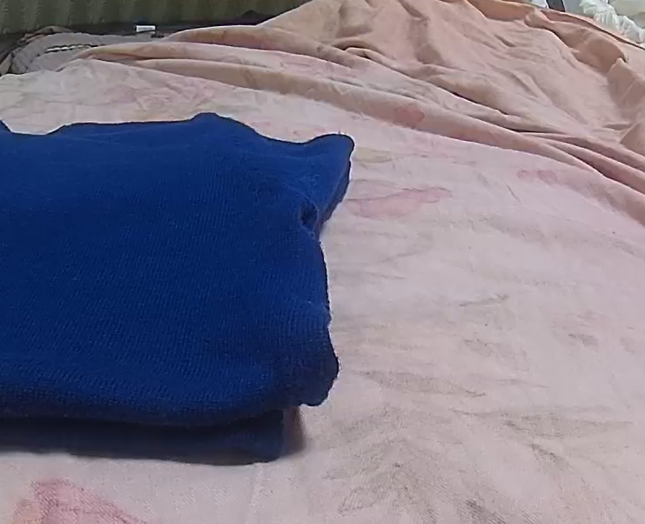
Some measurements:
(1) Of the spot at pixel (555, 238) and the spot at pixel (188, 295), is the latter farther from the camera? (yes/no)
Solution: No
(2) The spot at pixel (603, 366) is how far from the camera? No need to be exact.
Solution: Approximately 23 centimetres
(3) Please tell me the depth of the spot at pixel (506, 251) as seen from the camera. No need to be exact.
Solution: Approximately 31 centimetres
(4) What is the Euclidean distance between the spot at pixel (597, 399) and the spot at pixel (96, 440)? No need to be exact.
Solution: Approximately 17 centimetres
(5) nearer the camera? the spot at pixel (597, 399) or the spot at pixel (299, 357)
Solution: The spot at pixel (299, 357)
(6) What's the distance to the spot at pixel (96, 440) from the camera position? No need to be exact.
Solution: Approximately 17 centimetres
